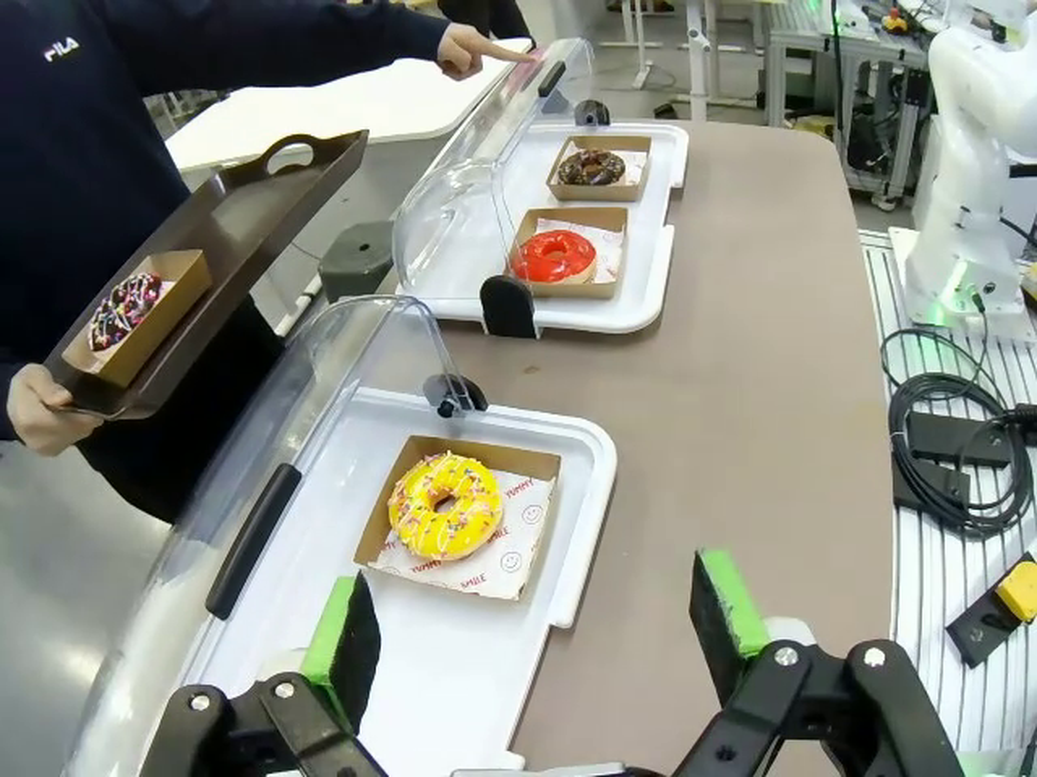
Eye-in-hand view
(1) Which vertical edge of the picture, right or left, is furthest from the cardboard box at x=117, y=365?
Solution: right
(2) If the cardboard box at x=117, y=365 were pushed sideways toward the image's nearest edge, would it go left or right?
Solution: left
(3) Suppose a depth sensor's output is colored so far things are bright and near things are dark. Which of the red donut at x=559, y=254 or the yellow donut at x=456, y=533 shows up brighter?
Solution: the red donut
